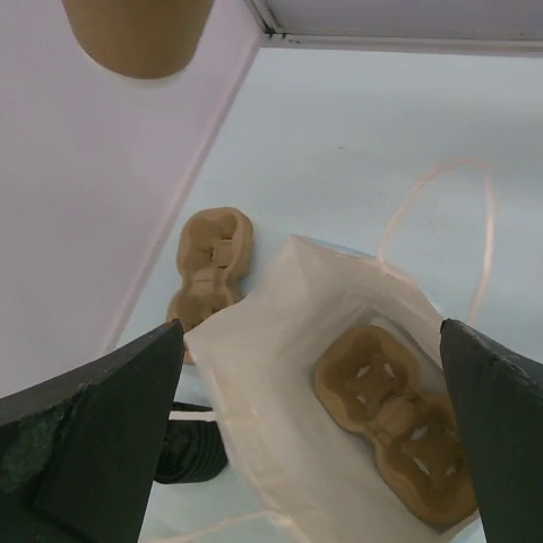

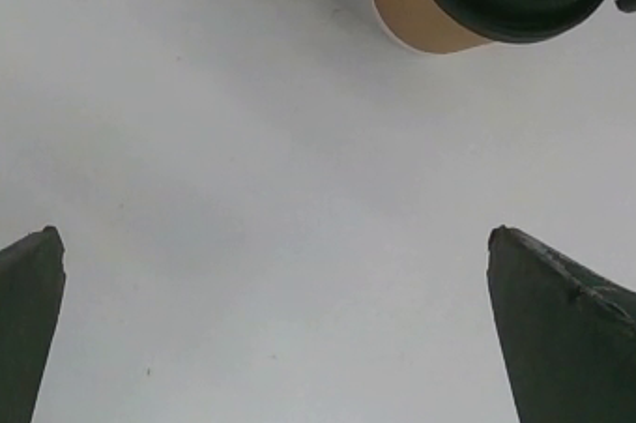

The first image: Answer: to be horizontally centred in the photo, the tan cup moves right.
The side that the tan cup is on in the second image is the right.
